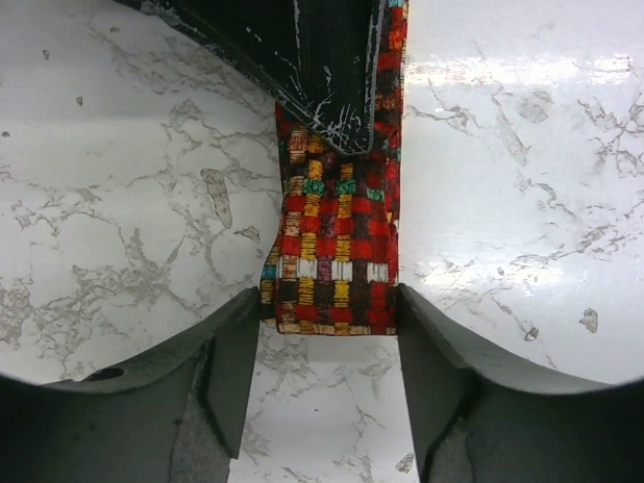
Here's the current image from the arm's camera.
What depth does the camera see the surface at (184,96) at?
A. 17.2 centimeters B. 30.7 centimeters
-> A
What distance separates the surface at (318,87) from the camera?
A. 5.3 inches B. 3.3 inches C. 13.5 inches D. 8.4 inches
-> A
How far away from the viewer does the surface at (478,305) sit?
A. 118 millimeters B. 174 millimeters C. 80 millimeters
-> B
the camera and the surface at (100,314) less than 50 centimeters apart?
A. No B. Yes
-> B
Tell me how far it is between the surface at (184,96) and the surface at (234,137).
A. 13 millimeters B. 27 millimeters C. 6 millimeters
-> B
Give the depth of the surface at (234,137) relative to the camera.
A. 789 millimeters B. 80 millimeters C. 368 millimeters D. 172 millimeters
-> D
